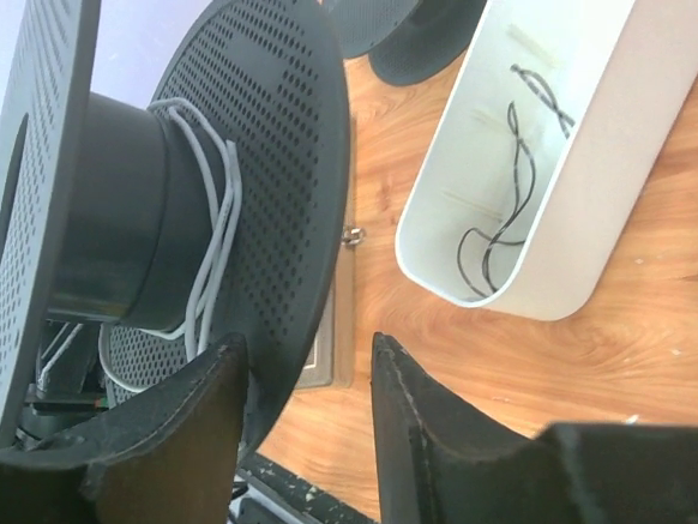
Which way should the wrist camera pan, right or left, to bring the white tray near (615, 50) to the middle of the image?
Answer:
right
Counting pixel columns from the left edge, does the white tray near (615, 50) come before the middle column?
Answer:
no
